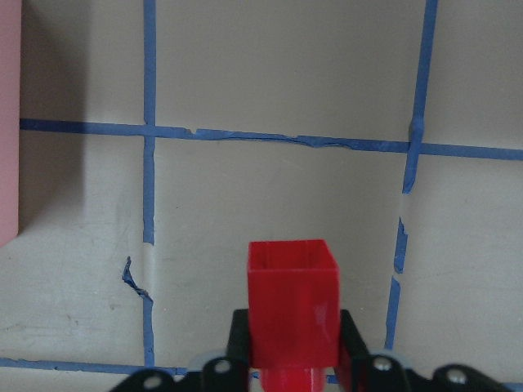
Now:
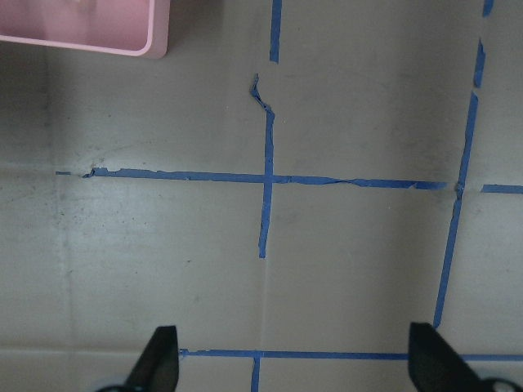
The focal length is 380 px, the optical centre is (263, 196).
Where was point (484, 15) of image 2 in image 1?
[405, 191]
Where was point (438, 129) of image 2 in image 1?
[353, 317]
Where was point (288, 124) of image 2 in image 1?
[169, 312]
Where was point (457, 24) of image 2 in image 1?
[371, 202]
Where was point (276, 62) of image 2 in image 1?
[152, 244]
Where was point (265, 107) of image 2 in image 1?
[141, 293]
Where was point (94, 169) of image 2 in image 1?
out of view
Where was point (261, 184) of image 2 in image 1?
hidden
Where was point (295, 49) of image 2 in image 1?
[173, 230]
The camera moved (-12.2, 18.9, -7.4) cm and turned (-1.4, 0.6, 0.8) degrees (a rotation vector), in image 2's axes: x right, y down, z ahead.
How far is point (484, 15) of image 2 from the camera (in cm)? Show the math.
Match in image 1: (405, 191)
Lens distortion: small
Corrected for the turn = (405, 191) rotated by (1.4, -0.6, -0.8) degrees = (400, 180)
Disparity in y = 180 − 15 = 165 px
Pixels from centre = 180 − 196 = -16 px
Depth = (focal length × move down − pixels from centre × move ahead) / disparity = (380 × 18.9 − (-16) × (-7.4)) / 165 = (7182 − 118.4) / 165 = 7063.6 / 165 = 42.8 cm
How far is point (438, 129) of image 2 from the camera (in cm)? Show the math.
Match in image 1: (353, 317)
Lens distortion: small
Corrected for the turn = (353, 317) rotated by (1.4, -0.6, -0.8) degrees = (350, 305)
Disparity in y = 305 − 129 = 176 px
Pixels from centre = 305 − 196 = 109 px
Depth = (focal length × move down − pixels from centre × move ahead) / disparity = (380 × 18.9 − 109 × (-7.4)) / 176 = (7182 − (-806.6)) / 176 = 7988.6 / 176 = 45.4 cm
